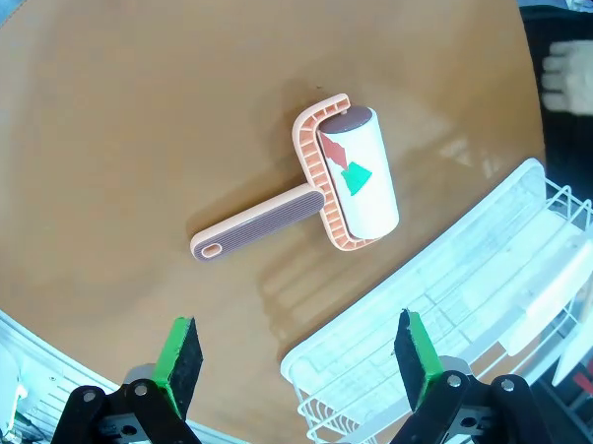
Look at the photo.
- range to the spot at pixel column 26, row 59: 17 cm
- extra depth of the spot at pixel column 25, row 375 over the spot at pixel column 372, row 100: 7 cm
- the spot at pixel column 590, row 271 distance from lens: 30 cm
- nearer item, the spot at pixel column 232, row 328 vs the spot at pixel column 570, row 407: the spot at pixel column 232, row 328
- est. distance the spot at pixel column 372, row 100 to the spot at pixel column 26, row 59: 27 cm
